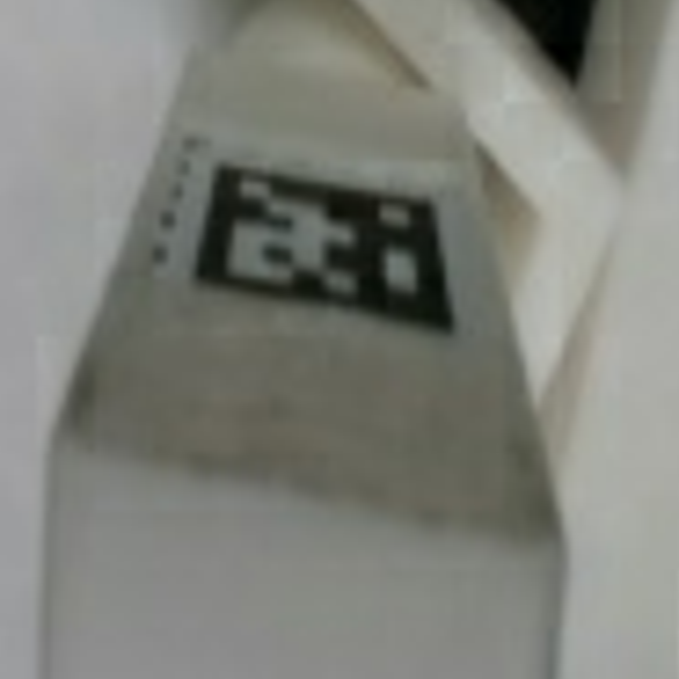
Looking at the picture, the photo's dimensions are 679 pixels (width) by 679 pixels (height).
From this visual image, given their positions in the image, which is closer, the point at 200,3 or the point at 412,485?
the point at 412,485

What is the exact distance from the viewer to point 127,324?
0.259 ft

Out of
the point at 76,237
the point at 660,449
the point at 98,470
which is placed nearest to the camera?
the point at 98,470

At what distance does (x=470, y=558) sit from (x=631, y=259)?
0.066 metres

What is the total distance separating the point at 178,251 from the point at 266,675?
0.027 metres

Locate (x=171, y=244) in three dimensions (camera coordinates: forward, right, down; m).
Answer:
(0.089, -0.013, -0.004)

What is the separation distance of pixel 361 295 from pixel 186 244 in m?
0.014

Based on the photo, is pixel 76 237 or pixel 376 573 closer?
pixel 376 573

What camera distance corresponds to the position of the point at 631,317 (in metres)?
0.127

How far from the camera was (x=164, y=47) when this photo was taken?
0.151m

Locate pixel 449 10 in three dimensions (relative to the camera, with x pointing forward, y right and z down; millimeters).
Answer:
(125, 12, -20)

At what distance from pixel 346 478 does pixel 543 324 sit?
0.218 feet

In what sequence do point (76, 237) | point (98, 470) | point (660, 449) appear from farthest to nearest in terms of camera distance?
1. point (76, 237)
2. point (660, 449)
3. point (98, 470)

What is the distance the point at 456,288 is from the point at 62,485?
28mm

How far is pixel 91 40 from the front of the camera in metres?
0.151

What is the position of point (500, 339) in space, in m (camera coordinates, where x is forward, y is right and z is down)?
(0.077, 0.011, 0.000)

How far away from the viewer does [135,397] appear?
72 millimetres

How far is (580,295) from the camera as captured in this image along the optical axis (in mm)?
129

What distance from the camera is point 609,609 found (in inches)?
5.26

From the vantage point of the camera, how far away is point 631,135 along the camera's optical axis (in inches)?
4.97

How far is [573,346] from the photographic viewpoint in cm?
13.1

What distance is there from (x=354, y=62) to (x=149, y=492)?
0.070m
